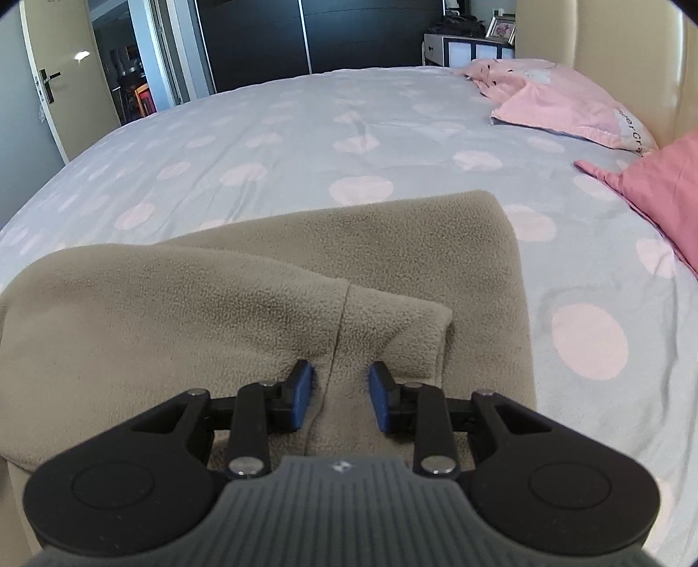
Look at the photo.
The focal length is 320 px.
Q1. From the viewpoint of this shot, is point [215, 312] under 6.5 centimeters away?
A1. No

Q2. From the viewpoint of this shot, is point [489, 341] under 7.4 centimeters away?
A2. No

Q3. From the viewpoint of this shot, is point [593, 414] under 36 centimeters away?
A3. Yes

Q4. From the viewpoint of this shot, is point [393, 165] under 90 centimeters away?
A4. Yes

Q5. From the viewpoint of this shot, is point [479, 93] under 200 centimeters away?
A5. Yes

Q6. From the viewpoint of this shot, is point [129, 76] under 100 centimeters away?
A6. No

